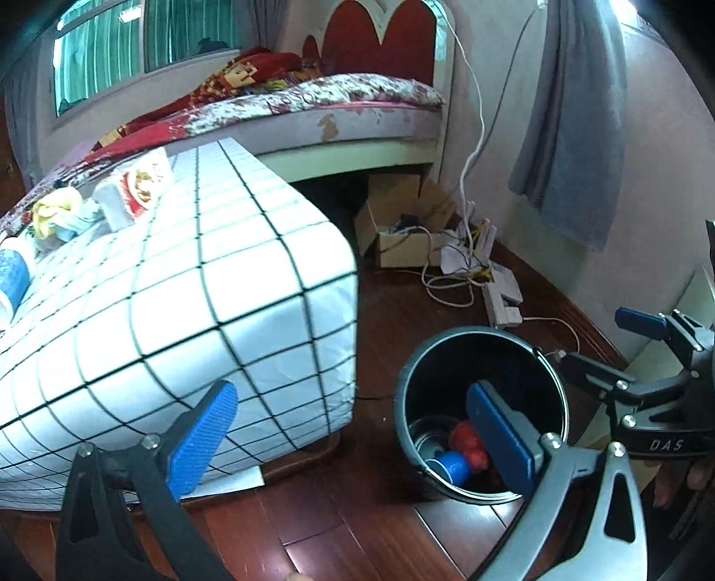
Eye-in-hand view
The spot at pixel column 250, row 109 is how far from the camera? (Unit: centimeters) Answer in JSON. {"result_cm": 49.8}
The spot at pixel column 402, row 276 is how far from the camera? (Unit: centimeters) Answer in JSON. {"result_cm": 80.4}
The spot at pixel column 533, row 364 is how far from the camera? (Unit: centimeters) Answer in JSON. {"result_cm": 31.9}
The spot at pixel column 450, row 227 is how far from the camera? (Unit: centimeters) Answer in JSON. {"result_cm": 98.3}
